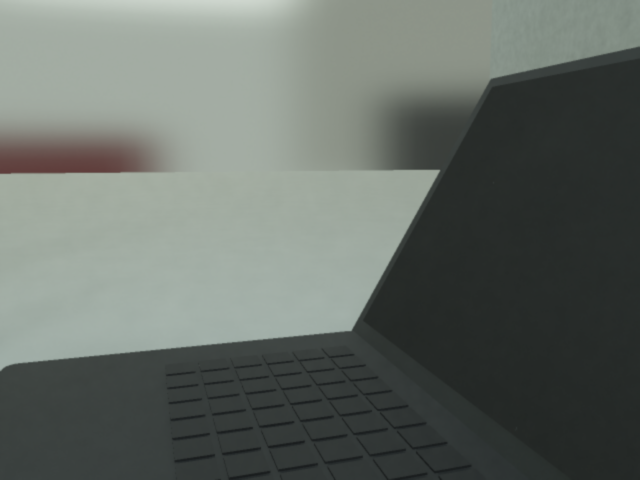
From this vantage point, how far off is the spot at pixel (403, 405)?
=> 0.280 meters
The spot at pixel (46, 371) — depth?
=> 0.330 meters
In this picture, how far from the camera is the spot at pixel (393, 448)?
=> 0.240 meters
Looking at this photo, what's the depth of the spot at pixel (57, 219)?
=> 1.210 meters
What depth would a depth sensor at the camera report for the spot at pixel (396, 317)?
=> 0.359 meters
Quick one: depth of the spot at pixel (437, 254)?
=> 0.354 meters
